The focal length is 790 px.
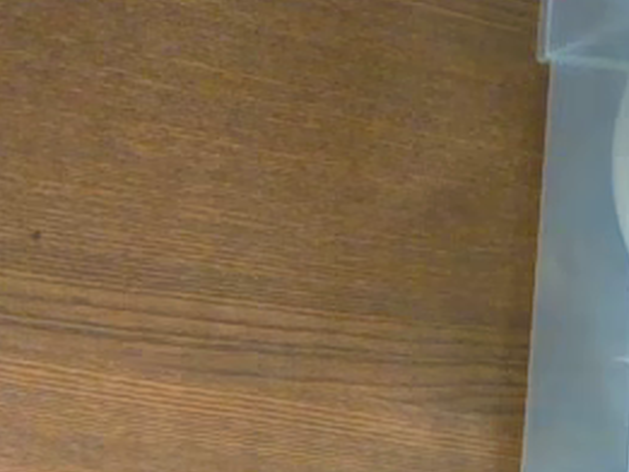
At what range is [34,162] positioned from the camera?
0.314 metres

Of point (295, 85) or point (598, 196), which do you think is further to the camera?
point (295, 85)

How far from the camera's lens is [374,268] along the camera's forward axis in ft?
1.115

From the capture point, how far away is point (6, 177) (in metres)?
0.311

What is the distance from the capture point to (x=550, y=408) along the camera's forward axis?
0.320 metres

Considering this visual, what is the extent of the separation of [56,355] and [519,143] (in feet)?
0.720

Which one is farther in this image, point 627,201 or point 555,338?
point 555,338

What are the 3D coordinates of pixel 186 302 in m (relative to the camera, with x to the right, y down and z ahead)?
(-0.054, 0.028, 0.323)

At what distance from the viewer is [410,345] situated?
1.120ft

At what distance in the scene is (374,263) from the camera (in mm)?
340

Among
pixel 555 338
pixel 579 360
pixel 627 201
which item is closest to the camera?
pixel 627 201

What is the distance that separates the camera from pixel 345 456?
333mm

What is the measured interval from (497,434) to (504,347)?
0.038 metres

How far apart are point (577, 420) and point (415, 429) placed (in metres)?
0.071

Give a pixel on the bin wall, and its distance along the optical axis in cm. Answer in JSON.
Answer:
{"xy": [620, 333], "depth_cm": 27.1}

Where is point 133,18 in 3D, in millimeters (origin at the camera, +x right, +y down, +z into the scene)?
(-75, -90, 325)

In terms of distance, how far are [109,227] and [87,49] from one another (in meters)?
0.074

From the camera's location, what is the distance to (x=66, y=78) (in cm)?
31.8
